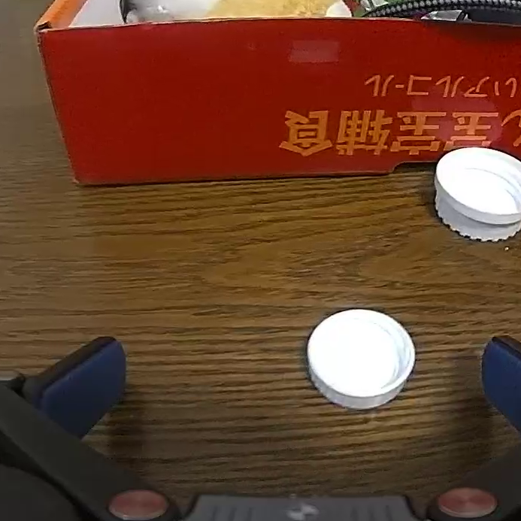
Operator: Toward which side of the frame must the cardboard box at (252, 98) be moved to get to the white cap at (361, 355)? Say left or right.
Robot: right
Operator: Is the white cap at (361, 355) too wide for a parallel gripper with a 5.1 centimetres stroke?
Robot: no
